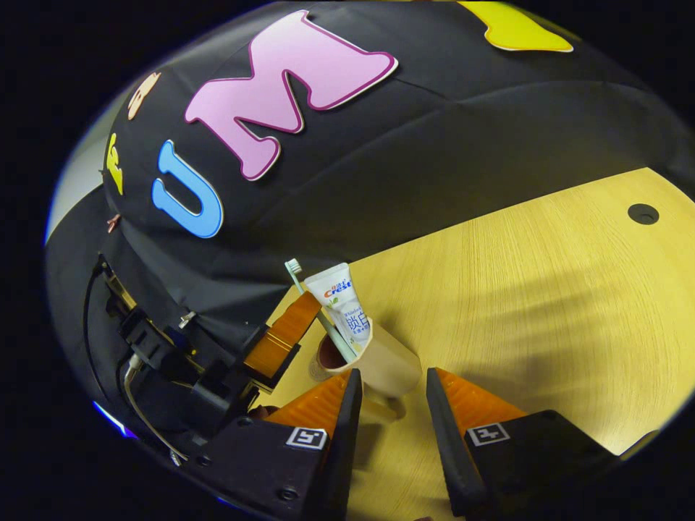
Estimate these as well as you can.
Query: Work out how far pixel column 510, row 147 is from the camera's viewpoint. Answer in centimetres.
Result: roughly 23.7 centimetres
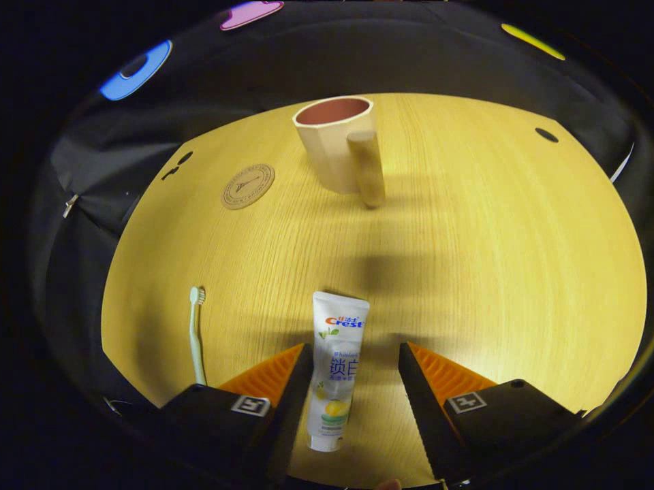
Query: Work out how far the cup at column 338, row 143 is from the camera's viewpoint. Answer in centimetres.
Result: roughly 17.2 centimetres
